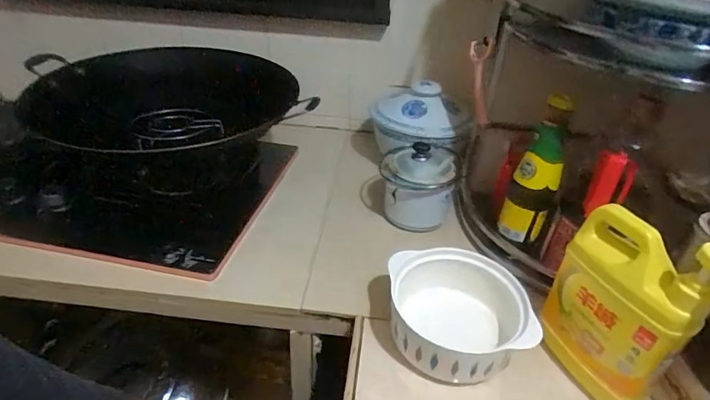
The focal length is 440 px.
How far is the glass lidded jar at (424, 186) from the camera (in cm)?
82.2
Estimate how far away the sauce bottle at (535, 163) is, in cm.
67.4
